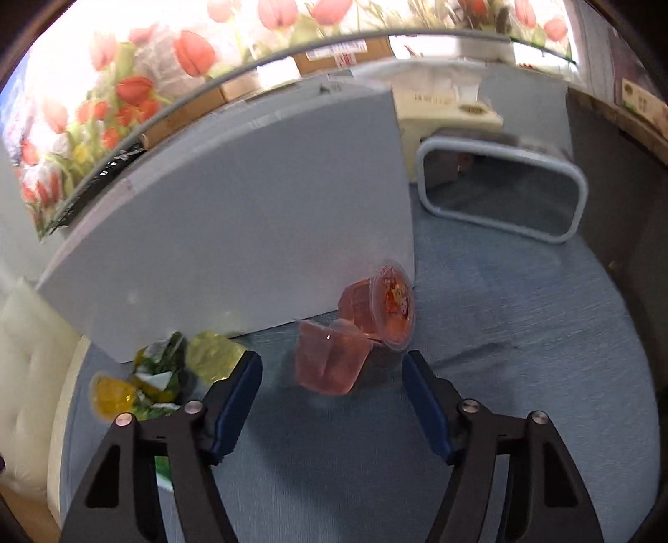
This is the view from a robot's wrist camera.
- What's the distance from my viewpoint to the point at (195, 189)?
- about 9.4 centimeters
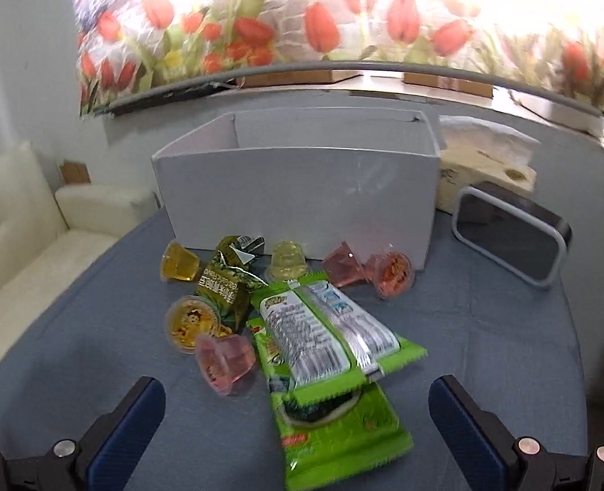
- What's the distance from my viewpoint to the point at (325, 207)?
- about 29.5 centimeters
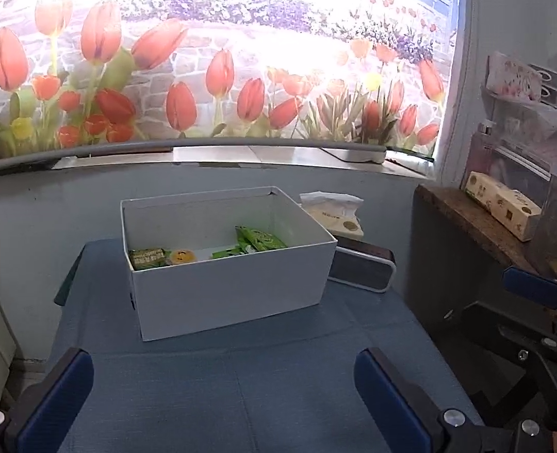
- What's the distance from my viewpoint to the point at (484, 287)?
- about 125.7 centimeters
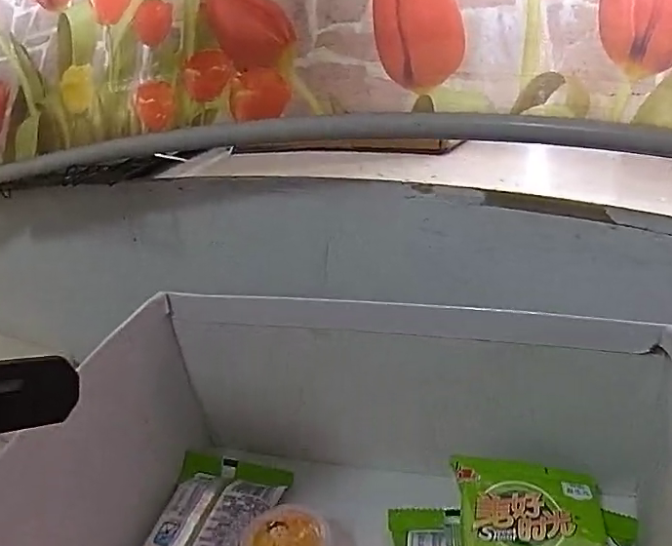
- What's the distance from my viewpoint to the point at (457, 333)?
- about 29.1 centimeters
